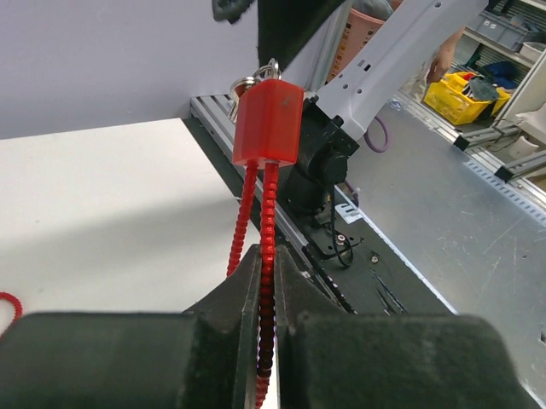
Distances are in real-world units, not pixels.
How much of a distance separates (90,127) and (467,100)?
3.175 meters

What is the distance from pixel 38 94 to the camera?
0.499 metres

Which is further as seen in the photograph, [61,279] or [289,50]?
[61,279]

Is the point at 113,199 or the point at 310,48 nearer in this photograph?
the point at 113,199

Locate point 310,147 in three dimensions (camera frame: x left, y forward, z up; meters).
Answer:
(-0.042, 0.387, 0.072)

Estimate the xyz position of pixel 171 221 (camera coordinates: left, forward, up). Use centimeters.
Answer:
(13.4, 42.6, -1.5)

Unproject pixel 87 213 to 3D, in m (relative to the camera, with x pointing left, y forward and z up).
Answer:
(0.230, 0.404, -0.005)

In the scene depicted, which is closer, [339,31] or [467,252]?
[467,252]

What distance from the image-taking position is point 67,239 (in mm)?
374

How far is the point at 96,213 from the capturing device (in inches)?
16.04

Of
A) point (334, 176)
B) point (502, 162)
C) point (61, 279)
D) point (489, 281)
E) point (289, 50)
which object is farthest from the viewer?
point (502, 162)

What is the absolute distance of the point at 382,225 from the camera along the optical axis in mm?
507

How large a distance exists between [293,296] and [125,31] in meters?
0.565

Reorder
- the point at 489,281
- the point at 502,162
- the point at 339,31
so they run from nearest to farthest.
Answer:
the point at 489,281 → the point at 339,31 → the point at 502,162

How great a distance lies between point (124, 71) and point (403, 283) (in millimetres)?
543

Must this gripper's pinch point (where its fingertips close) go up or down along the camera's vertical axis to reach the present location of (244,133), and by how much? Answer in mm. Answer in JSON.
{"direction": "up", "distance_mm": 48}

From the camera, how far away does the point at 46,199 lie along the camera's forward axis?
15.93 inches

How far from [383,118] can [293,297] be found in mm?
753

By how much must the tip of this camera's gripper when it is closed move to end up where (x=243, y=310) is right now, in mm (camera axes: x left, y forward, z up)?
(4, -71, -5)

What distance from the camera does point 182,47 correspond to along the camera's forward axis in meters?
0.572

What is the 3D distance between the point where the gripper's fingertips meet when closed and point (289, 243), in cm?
32.0

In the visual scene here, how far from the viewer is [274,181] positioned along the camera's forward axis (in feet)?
0.420

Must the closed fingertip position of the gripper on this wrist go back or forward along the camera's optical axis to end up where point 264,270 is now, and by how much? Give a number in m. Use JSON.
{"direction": "back", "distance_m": 0.030}

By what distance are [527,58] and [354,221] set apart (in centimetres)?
389.5

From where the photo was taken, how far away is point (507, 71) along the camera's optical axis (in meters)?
3.493

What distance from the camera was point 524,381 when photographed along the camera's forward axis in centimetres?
37.4

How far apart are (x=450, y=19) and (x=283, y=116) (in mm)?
317
